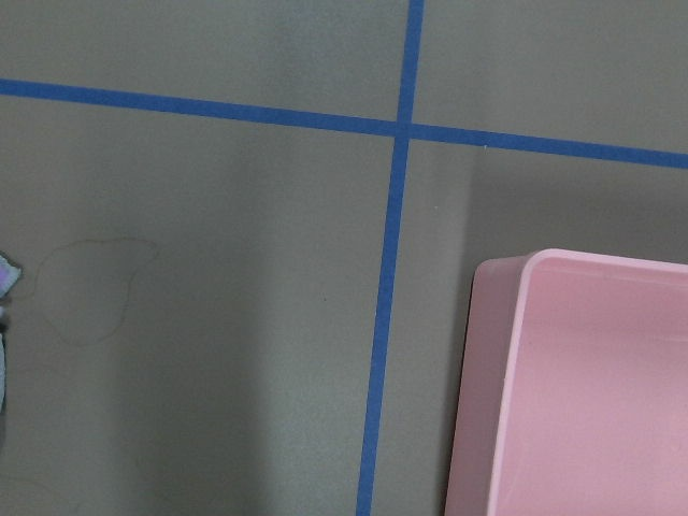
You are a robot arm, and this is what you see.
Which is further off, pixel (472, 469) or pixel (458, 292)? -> pixel (458, 292)
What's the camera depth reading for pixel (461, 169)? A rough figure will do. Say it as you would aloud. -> three hundred thirty-five millimetres
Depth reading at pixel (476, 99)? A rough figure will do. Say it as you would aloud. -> three hundred thirty-three millimetres
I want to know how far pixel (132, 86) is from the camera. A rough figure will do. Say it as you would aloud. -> three hundred twenty-four millimetres
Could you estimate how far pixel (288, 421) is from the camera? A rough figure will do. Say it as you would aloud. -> three hundred thirty-seven millimetres
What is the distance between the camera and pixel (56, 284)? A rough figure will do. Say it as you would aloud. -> three hundred twenty-seven millimetres
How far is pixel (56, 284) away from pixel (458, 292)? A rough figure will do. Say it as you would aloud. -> two hundred sixty-eight millimetres
